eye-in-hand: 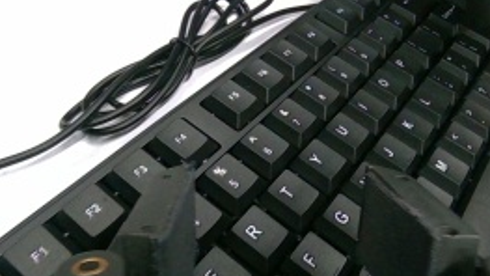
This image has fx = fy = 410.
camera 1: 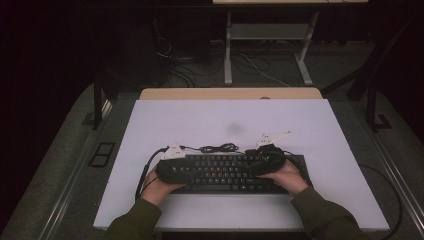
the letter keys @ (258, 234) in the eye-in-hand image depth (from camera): 5 inches
